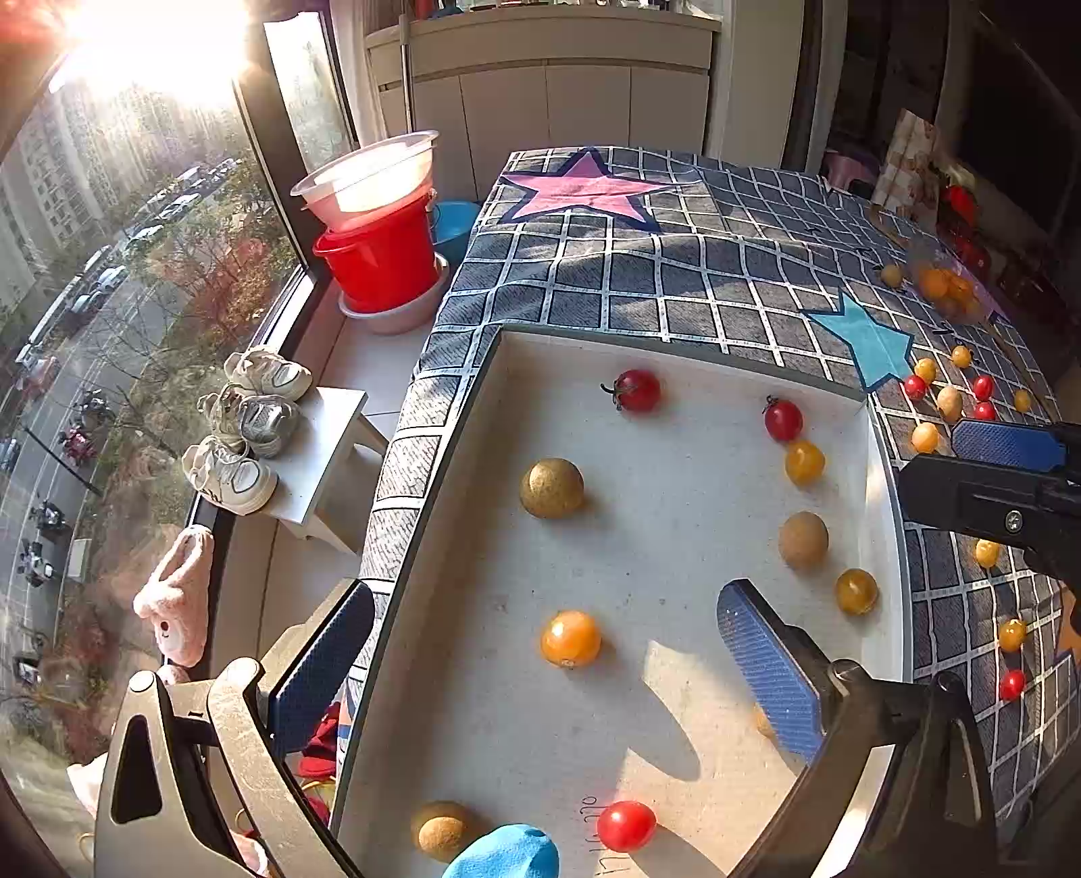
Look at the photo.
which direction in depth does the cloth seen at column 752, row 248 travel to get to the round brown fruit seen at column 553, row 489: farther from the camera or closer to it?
closer
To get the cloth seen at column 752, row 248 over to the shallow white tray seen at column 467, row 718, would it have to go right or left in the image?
left
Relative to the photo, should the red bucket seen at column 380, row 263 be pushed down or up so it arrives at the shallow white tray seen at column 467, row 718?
down
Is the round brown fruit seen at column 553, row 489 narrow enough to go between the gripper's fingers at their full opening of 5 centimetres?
yes
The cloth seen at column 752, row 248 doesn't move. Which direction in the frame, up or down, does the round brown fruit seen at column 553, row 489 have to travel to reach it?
up
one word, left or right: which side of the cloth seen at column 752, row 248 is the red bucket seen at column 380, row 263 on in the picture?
left
